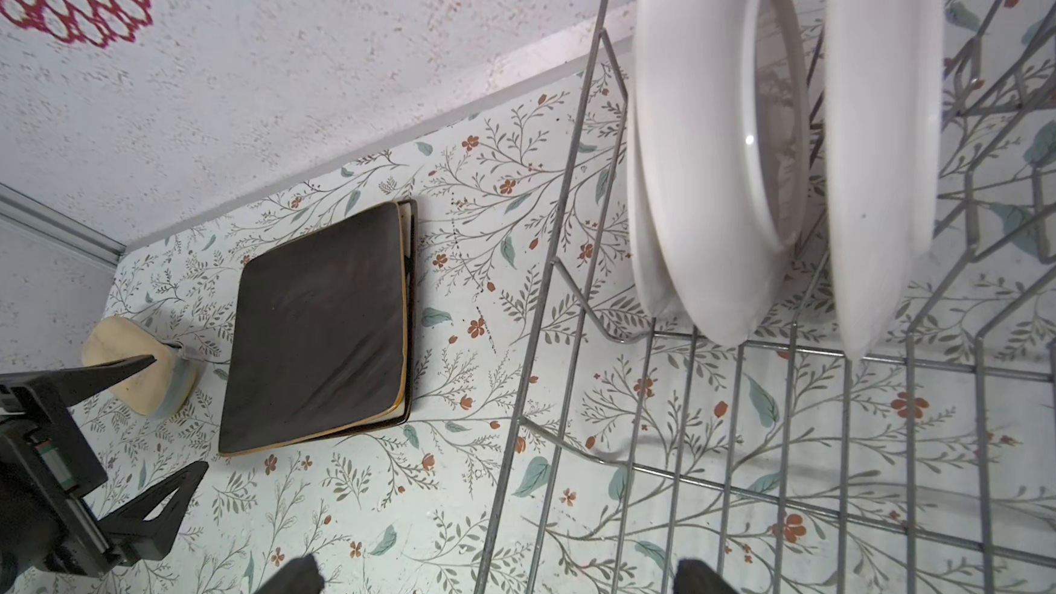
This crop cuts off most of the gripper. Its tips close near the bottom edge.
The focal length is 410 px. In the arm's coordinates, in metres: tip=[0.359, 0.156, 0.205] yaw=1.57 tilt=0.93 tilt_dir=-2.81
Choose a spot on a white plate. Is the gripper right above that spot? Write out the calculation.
White plate: at (883, 38)
Going straight down, the gripper lands at: (613, 551)
Offset right in the picture ≈ 0.118 m
Offset up in the picture ≈ 0.136 m
Picture right, in the arm's axes = (cos(yaw), sin(yaw)) = (cos(1.57), sin(1.57)) = (0.001, 1.000)
Picture up, in the arm's axes = (-sin(yaw), cos(yaw)) = (-1.000, 0.001)
Move = offset right × picture right + offset up × picture up = 0.118 × (0.001, 1.000) + 0.136 × (-1.000, 0.001) = (-0.136, 0.118) m
Goal = tip + move = (0.359, 0.156) + (-0.136, 0.118) = (0.223, 0.274) m
Length of the move = √((-0.136)² + 0.118²) = 0.180 m
Lined up (within 0.02 m)? 0.180 ≥ 0.02, so no
